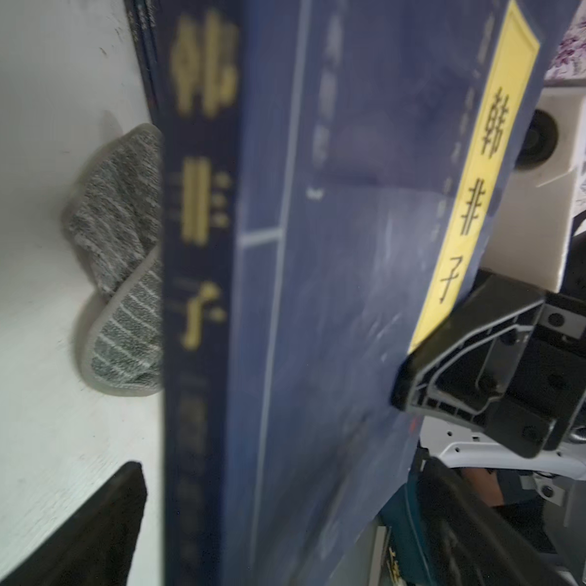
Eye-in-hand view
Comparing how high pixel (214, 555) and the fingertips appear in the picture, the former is lower.
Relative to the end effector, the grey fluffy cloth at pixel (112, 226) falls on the left.
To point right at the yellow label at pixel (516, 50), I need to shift 0.057 m to the right and 0.101 m up.
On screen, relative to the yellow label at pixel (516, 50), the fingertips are lower.
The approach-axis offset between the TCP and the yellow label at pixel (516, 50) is 0.036 m.
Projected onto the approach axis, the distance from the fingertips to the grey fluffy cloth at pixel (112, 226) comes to 0.202 m.
